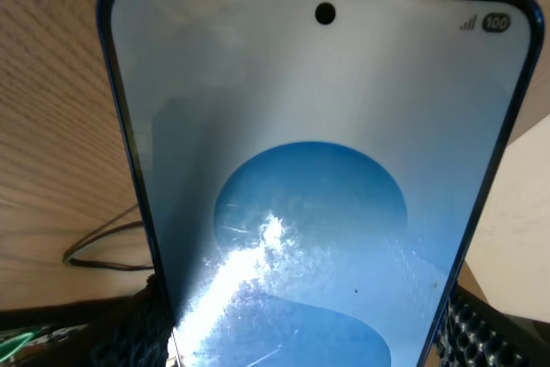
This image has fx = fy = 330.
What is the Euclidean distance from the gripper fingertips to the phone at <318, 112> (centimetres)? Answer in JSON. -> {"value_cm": 5.6}
